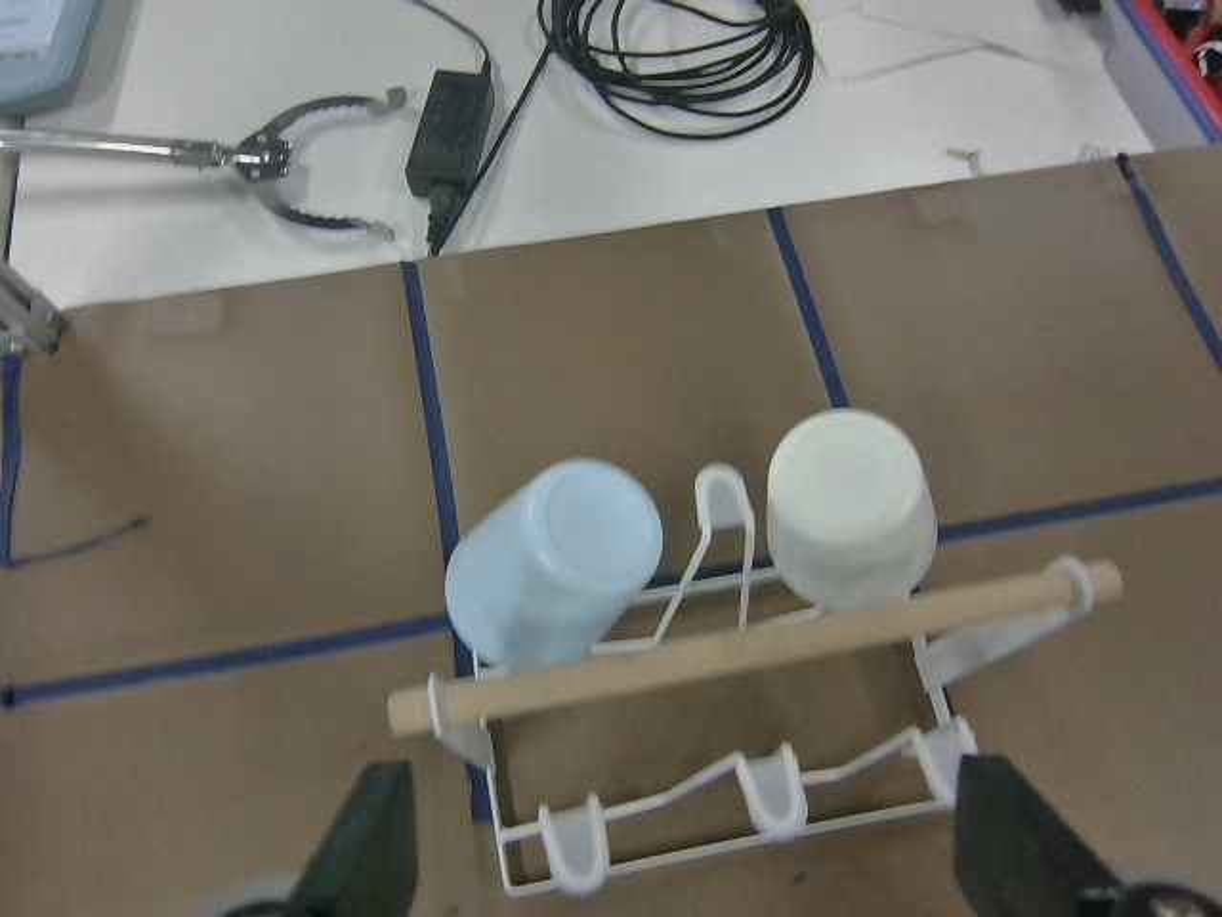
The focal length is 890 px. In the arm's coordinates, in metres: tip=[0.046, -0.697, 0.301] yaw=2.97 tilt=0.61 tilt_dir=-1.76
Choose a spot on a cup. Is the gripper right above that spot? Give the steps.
Cup: at (558, 562)
Going straight down, the gripper lands at: (641, 882)
Error right in the image ≈ -0.031 m
Error up in the image ≈ 0.095 m
Image right, in the arm's axes = (cos(yaw), sin(yaw)) = (cos(2.97), sin(2.97)) = (-0.985, 0.171)
Image up, in the arm's axes = (-sin(yaw), cos(yaw)) = (-0.171, -0.985)
Move = error right × image right + error up × image up = -0.031 × (-0.985, 0.171) + 0.095 × (-0.171, -0.985) = (0.014, -0.099) m
Target = tip + move = (0.046, -0.697) + (0.014, -0.099) = (0.060, -0.796) m
Length of the move = √(0.014² + (-0.099)²) = 0.100 m
Lined up (within 0.02 m)? 0.100 ≥ 0.02, so no
